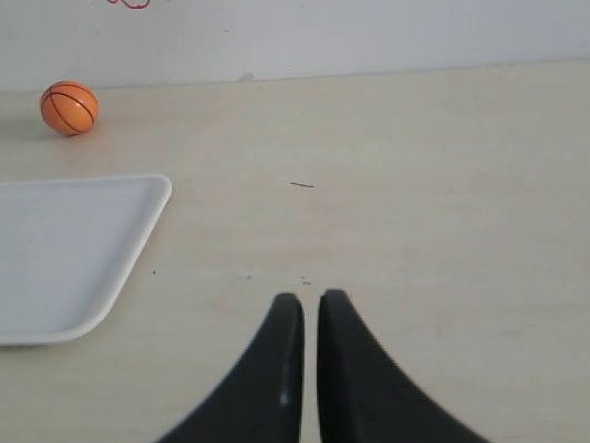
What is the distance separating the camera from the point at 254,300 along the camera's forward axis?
379mm

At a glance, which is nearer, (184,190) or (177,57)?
(184,190)

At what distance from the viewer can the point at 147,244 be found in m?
0.445

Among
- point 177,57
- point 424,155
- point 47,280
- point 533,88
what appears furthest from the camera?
point 177,57

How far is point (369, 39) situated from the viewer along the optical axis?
0.615m

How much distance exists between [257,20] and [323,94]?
4.60 inches

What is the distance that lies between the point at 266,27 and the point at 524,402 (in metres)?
0.487

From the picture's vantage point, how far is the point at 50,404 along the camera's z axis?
33.9 centimetres

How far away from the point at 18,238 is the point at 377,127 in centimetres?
33.8

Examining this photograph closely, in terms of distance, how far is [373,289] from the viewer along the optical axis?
370 millimetres

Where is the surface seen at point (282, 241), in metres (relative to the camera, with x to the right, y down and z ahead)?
(-0.009, 0.015, 0.422)

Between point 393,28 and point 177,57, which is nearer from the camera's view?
point 393,28

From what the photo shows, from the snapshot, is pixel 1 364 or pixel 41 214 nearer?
pixel 1 364

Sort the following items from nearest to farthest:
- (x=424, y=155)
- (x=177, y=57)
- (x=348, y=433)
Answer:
1. (x=348, y=433)
2. (x=424, y=155)
3. (x=177, y=57)

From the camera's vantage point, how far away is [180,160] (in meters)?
0.544

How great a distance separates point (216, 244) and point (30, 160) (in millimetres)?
281

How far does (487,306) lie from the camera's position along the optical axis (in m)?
0.344

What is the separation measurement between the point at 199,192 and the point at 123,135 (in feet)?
0.542

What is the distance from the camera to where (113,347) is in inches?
14.44

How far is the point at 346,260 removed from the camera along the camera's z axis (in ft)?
1.295

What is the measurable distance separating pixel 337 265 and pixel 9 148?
1.395ft

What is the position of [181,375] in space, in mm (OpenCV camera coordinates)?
(-68, 92, 341)

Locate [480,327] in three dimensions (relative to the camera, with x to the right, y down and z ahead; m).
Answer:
(0.111, 0.063, 0.332)
